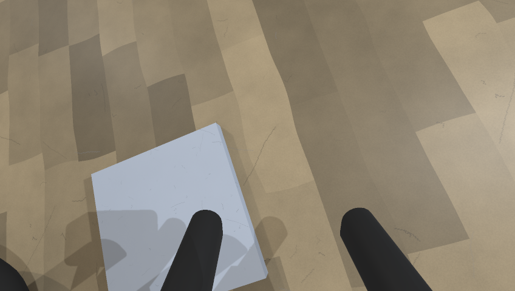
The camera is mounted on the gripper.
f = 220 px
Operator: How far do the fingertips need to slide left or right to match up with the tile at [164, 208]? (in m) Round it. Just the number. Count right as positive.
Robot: -0.08
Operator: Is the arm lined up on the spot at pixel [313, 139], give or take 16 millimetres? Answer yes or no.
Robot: No
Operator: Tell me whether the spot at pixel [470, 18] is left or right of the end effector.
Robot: right
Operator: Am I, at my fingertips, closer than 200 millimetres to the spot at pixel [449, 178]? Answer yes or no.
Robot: Yes
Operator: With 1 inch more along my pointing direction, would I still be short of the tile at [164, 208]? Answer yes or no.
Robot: Yes
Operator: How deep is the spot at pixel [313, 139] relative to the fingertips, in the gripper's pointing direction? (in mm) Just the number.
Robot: 72
